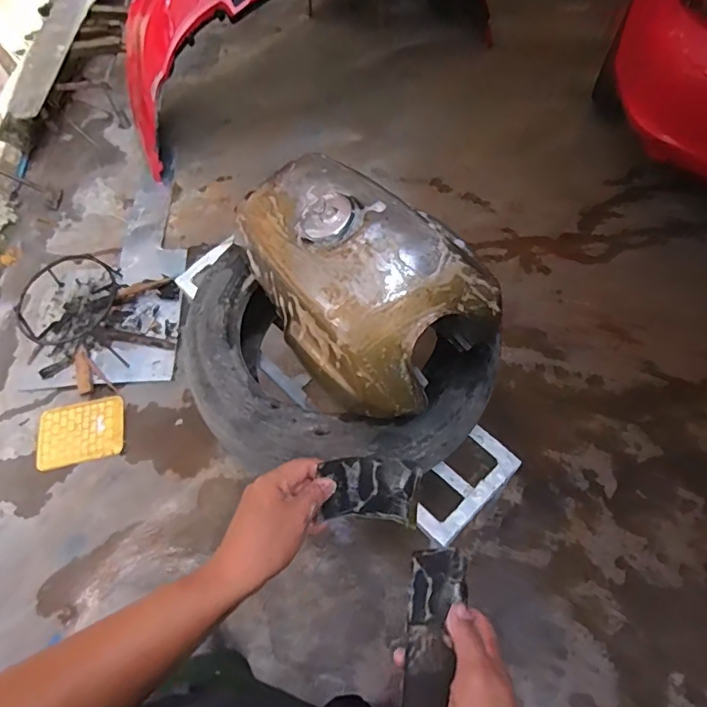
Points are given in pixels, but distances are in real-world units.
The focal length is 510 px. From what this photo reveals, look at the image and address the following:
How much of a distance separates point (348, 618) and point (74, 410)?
1.087 m

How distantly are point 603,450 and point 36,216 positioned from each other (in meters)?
2.294

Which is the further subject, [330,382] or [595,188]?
[595,188]

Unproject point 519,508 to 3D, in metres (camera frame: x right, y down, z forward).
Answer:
(0.470, 0.438, 1.446)

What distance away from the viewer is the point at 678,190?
193.6 cm

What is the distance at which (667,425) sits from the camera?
4.858ft

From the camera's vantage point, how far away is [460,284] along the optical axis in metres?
0.616

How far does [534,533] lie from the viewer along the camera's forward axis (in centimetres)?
141.8

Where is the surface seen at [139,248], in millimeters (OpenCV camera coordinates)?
(-849, -415, 2027)

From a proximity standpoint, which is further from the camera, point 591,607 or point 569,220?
point 569,220

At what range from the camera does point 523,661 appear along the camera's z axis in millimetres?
1242

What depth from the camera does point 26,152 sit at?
230.7 cm

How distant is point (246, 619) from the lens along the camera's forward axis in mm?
1332

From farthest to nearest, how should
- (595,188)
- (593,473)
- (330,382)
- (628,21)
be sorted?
(595,188) → (628,21) → (593,473) → (330,382)

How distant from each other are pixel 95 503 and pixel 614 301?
1809 millimetres

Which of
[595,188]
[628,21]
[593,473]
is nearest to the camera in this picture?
[593,473]

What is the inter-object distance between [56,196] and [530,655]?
236.9 cm

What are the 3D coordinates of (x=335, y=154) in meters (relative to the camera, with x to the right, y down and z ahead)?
(-0.077, -0.844, 2.167)

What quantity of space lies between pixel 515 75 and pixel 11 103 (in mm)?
2066

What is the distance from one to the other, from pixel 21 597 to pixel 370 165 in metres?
1.918

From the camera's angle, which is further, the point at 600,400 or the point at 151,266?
the point at 151,266

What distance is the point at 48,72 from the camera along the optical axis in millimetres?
2139

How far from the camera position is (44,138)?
2.319 m
